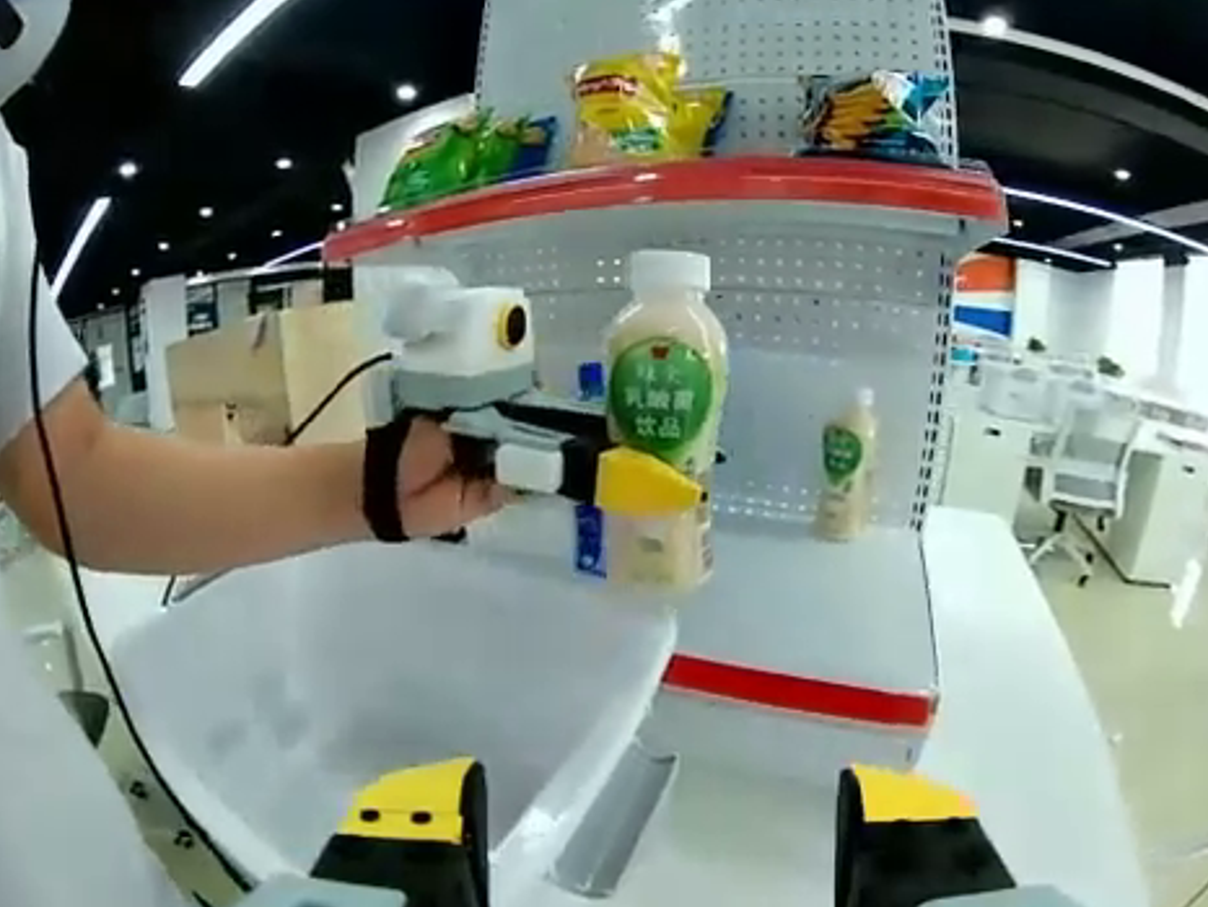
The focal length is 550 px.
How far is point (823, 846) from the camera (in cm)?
40.3
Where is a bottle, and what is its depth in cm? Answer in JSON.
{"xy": [851, 434], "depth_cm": 57.2}
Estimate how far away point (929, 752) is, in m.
0.498
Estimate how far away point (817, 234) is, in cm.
59.3
